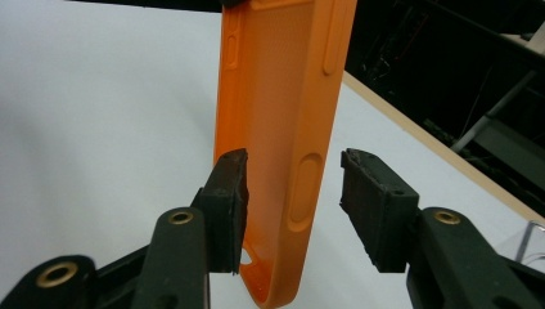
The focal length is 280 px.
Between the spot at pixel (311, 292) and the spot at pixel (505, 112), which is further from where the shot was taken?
spot at pixel (505, 112)
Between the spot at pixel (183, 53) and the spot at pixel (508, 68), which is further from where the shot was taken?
spot at pixel (508, 68)
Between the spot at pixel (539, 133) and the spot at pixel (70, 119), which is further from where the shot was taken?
spot at pixel (539, 133)
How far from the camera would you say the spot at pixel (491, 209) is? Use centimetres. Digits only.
34.0
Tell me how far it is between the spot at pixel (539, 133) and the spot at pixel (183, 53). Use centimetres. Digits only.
175.3
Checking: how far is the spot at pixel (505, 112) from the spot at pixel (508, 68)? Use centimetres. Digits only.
22.8
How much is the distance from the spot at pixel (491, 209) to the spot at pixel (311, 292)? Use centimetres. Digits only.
28.1
